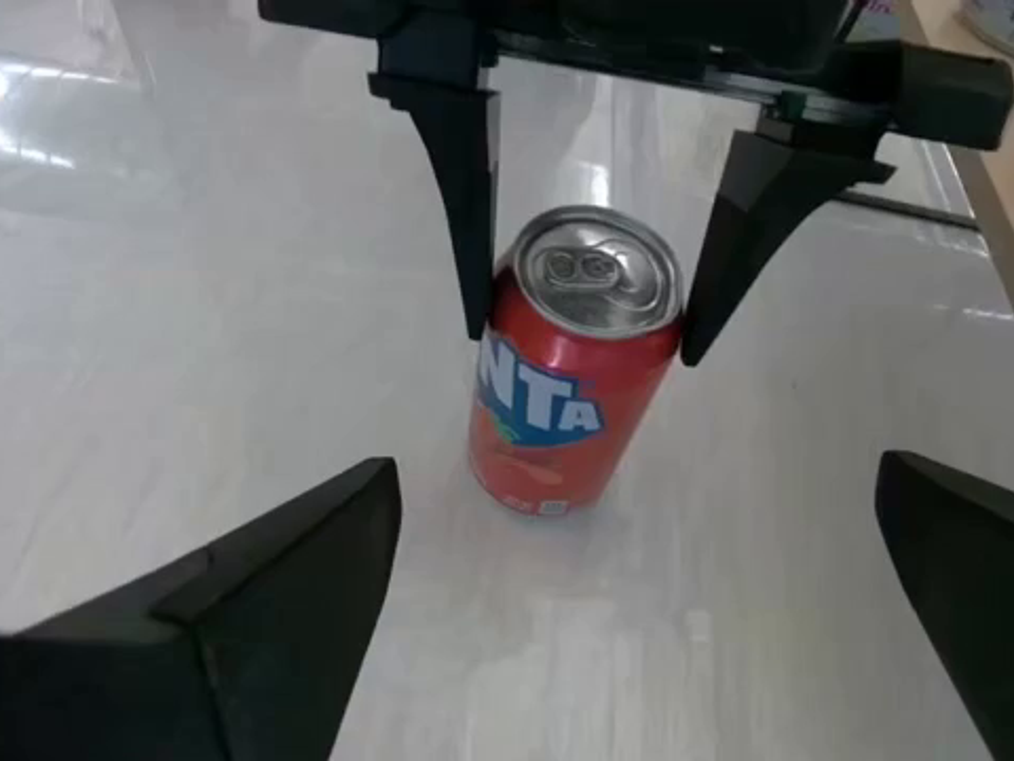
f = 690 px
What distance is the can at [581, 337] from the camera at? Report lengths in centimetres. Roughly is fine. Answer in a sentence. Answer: In camera coordinates, the can at [581, 337] has a depth of 20 centimetres.
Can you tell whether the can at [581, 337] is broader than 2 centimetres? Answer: yep
